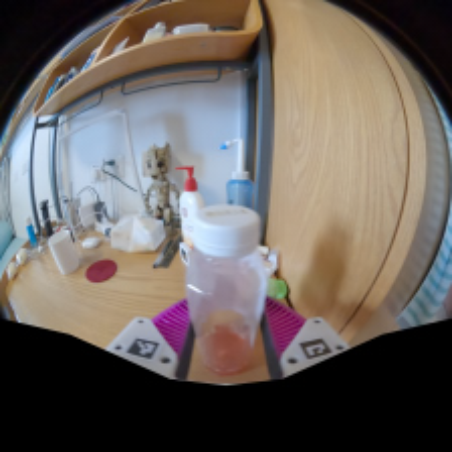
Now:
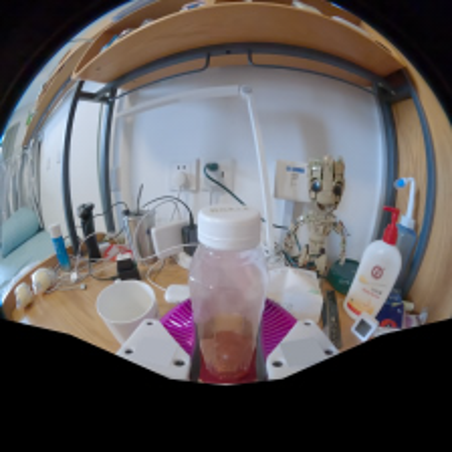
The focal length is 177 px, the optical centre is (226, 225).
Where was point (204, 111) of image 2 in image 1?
[107, 126]
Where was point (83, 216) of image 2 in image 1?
[42, 208]
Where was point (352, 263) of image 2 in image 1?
hidden
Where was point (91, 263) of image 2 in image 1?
[49, 240]
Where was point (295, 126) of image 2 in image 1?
[161, 123]
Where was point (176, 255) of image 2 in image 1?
[94, 224]
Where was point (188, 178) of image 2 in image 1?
[99, 172]
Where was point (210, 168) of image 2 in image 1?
[109, 164]
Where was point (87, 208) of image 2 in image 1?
[44, 203]
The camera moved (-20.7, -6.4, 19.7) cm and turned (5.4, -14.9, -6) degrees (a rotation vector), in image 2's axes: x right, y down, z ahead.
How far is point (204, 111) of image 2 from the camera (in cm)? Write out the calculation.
Same point in image 1: (107, 126)
Lens distortion: too large to triangulate
Depth by eye ~ 37.5 cm
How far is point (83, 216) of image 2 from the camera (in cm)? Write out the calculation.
Same point in image 1: (42, 208)
Lens distortion: too large to triangulate
Depth by eye ~ 32.3 cm
